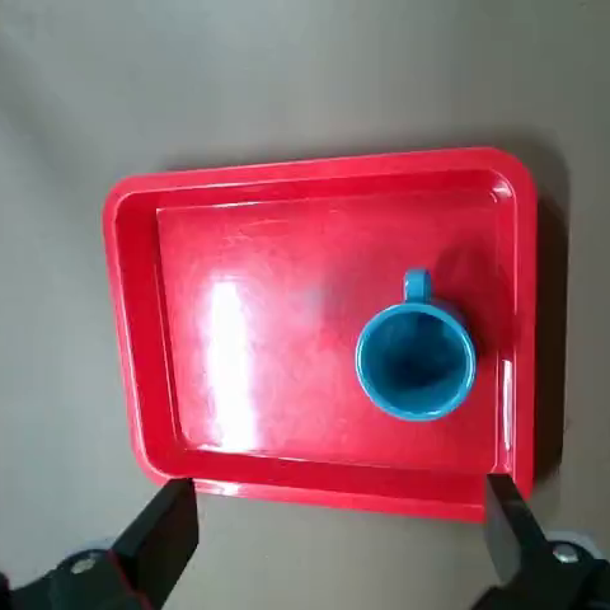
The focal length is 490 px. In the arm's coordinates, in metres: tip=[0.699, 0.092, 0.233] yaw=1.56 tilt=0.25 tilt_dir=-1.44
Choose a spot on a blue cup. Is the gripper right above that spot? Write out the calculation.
Blue cup: at (413, 360)
Going straight down, the gripper lands at: (434, 336)
Offset right in the picture: about -0.016 m
Offset up in the picture: about -0.019 m
Picture right, in the arm's axes = (cos(yaw), sin(yaw)) = (cos(1.56), sin(1.56)) = (0.011, 1.000)
Picture up, in the arm's axes = (-sin(yaw), cos(yaw)) = (-1.000, 0.011)
Move = offset right * picture right + offset up * picture up = -0.016 * (0.011, 1.000) + (-0.019) * (-1.000, 0.011) = (0.019, -0.016) m
Goal = tip + move = (0.699, 0.092) + (0.019, -0.016) = (0.718, 0.076) m
Distance to move = sqrt(0.019^2 + (-0.016)^2) = 0.025 m
Lined up (within 0.02 m)? 0.025 >= 0.02, so no
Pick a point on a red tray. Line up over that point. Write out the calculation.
Red tray: at (257, 343)
Going straight down, the gripper lands at: (434, 336)
Offset right in the picture: about -0.149 m
Offset up in the picture: about -0.014 m
Picture right, in the arm's axes = (cos(yaw), sin(yaw)) = (cos(1.56), sin(1.56)) = (0.011, 1.000)
Picture up, in the arm's axes = (-sin(yaw), cos(yaw)) = (-1.000, 0.011)
Move = offset right * picture right + offset up * picture up = -0.149 * (0.011, 1.000) + (-0.014) * (-1.000, 0.011) = (0.012, -0.149) m
Goal = tip + move = (0.699, 0.092) + (0.012, -0.149) = (0.711, -0.057) m
Distance to move = sqrt(0.012^2 + (-0.149)^2) = 0.149 m
Already lined up (within 0.02 m)? 0.149 >= 0.02, so no
